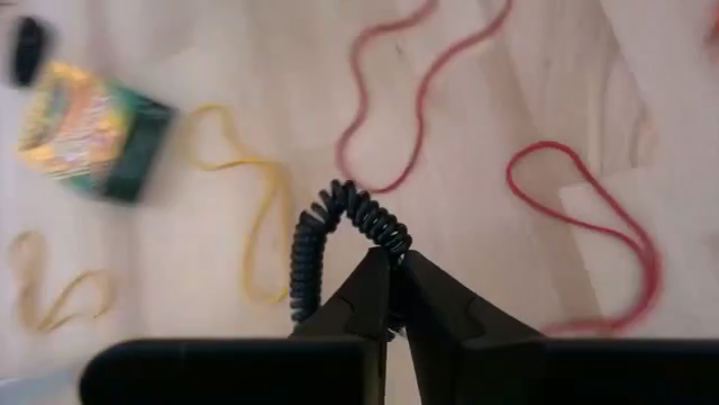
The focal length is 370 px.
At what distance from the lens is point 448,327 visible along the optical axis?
0.063m

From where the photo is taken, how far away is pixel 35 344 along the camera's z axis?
0.868 feet

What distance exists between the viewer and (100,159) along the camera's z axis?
0.743ft

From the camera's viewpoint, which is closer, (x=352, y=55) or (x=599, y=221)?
(x=599, y=221)

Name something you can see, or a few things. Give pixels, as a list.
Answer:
- red rubber bands [652, 269]

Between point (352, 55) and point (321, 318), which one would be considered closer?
point (321, 318)

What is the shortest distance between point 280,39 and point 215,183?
0.329 ft

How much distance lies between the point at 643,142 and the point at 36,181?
1.332ft

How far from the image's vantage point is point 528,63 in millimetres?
180

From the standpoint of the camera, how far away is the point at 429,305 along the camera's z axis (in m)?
0.072

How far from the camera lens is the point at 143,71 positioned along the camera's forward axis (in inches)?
10.42

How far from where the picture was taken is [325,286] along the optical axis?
199 millimetres

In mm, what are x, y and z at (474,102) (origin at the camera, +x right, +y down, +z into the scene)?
(57, -52, 186)

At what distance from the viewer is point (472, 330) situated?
6.1 cm

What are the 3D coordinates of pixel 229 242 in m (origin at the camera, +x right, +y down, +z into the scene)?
(-0.081, 0.022, 0.222)

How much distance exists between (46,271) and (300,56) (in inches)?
9.80

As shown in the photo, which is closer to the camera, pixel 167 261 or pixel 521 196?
pixel 521 196

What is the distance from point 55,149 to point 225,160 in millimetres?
121
